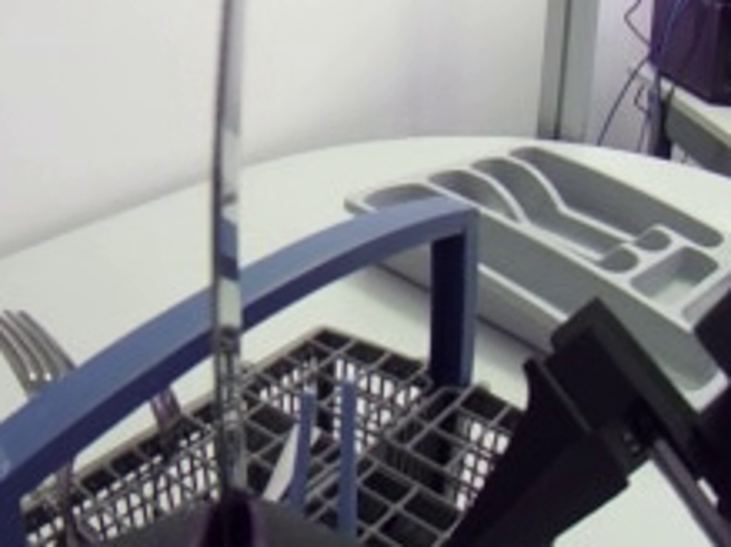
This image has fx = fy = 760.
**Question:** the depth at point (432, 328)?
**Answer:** approximately 32 cm

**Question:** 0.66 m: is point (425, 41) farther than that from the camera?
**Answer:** yep

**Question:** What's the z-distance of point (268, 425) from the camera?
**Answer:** approximately 31 cm

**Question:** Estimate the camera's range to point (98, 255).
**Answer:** approximately 69 cm

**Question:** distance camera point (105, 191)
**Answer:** approximately 78 cm

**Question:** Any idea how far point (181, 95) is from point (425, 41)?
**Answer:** approximately 46 cm

